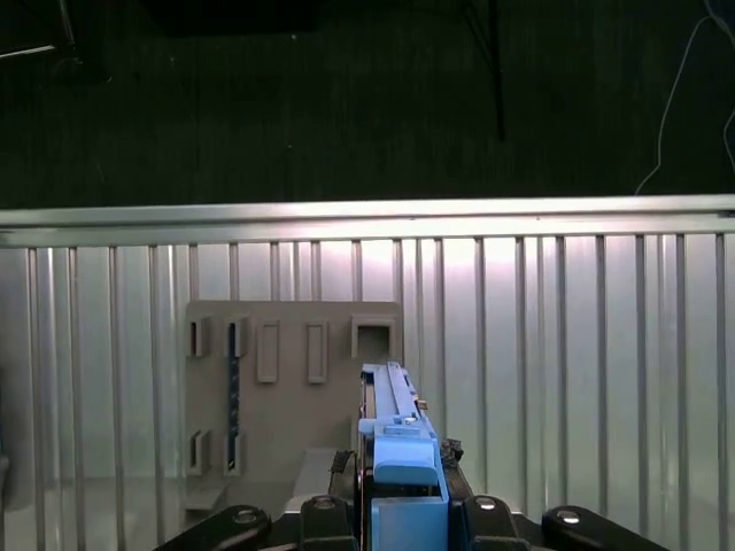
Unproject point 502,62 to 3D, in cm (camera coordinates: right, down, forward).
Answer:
(37.4, -60.7, 125.4)

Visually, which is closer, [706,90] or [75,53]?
[75,53]

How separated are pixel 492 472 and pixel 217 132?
114.3 centimetres

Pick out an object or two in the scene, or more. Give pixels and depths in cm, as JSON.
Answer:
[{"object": "grey stand", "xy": [294, 403], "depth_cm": 43.0}, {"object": "disk", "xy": [391, 403], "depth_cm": 18.6}]

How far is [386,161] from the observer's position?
1.255 metres

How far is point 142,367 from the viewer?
0.439m

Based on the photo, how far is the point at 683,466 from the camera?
443 millimetres

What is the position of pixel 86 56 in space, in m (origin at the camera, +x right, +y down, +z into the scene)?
(-0.768, -0.612, 1.227)

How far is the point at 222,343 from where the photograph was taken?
1.409ft

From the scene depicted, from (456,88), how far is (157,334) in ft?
3.601

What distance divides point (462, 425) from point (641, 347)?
0.630 ft

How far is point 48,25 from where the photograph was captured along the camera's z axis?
1.135m

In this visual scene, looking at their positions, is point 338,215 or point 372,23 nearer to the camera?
point 338,215

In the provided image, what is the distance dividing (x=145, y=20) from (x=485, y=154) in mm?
1014

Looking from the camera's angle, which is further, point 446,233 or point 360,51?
point 360,51

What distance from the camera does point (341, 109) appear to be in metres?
1.253

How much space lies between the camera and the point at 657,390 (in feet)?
1.450

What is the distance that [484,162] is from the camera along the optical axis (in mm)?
1256
